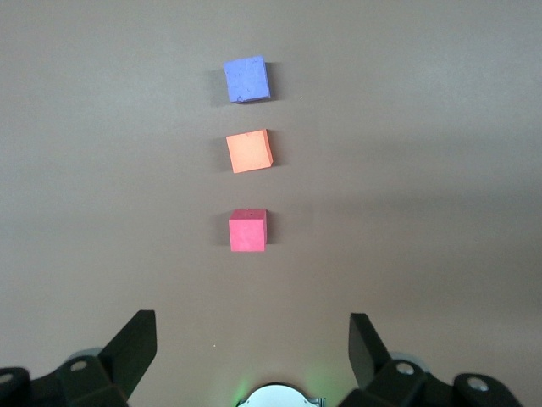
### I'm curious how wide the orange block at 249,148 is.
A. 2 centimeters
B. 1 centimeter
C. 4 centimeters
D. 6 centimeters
D

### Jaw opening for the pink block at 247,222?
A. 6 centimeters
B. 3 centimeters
A

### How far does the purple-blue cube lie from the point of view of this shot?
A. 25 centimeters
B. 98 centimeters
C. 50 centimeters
C

